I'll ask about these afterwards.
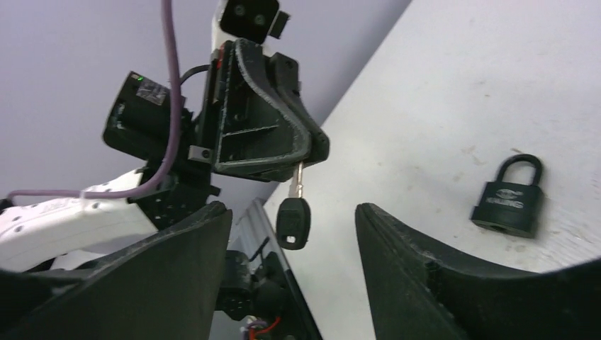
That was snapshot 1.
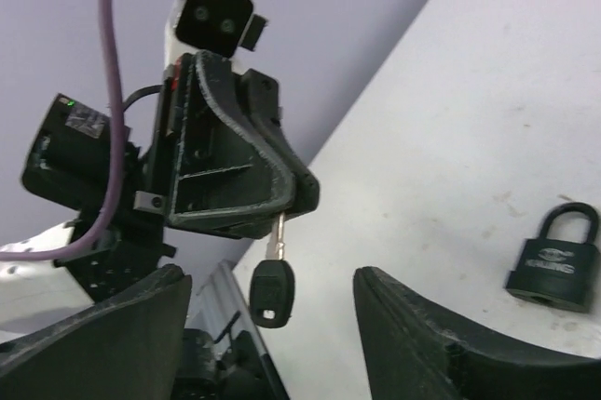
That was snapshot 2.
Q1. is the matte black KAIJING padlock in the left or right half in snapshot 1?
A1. right

